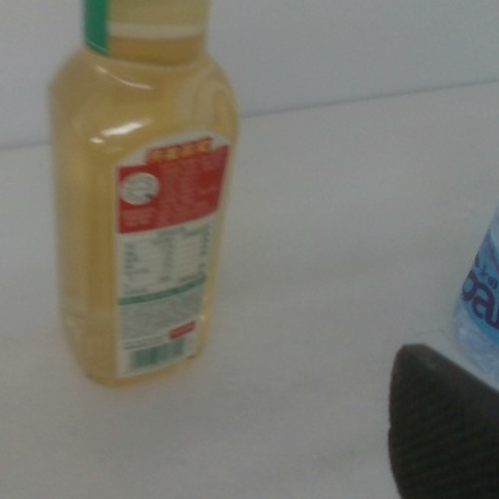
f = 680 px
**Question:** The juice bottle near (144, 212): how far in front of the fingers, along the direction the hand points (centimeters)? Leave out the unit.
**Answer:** 11.8

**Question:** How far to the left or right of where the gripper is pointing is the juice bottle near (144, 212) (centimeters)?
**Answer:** left by 0.9

